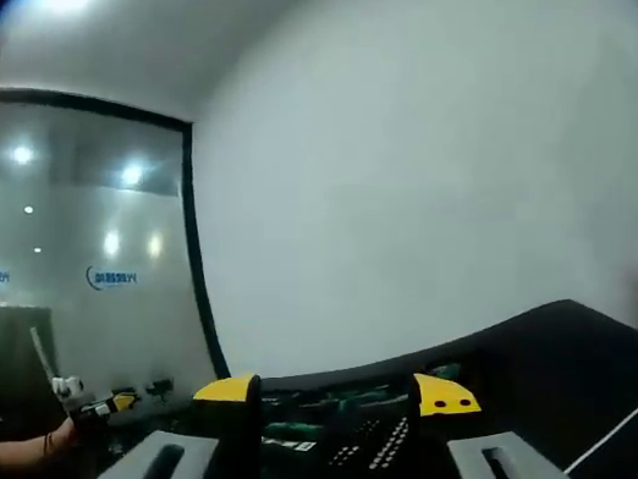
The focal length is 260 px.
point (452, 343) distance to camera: 451mm
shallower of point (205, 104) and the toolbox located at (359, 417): the toolbox located at (359, 417)
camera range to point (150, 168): 1163mm
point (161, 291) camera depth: 989mm
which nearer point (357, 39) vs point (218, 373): point (357, 39)
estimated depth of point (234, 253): 997mm
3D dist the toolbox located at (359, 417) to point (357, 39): 1015mm
